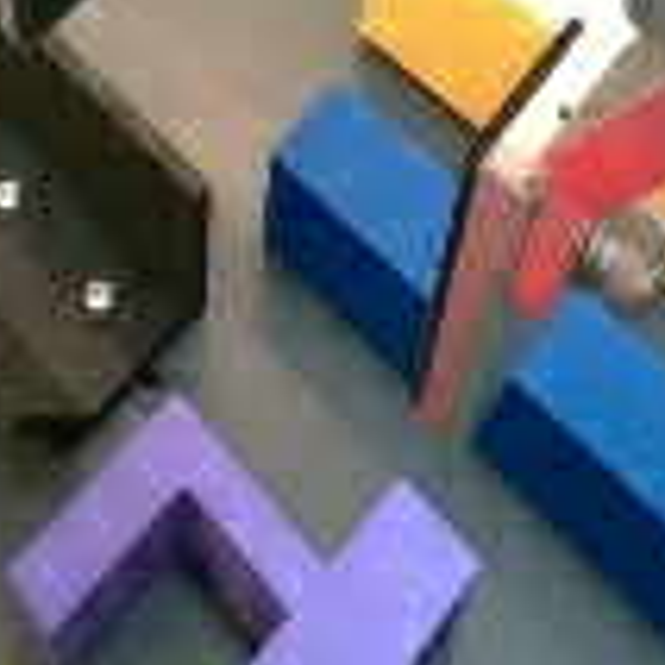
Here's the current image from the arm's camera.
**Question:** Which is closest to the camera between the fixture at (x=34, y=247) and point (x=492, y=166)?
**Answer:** point (x=492, y=166)

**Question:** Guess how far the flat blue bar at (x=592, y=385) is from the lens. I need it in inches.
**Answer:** 12.3 inches

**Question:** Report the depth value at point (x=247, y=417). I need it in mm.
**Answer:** 336 millimetres

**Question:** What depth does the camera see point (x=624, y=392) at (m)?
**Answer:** 0.313 metres

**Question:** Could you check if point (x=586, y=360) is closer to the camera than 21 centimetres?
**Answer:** no

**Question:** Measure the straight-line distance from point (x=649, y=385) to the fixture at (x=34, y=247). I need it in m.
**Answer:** 0.210 metres

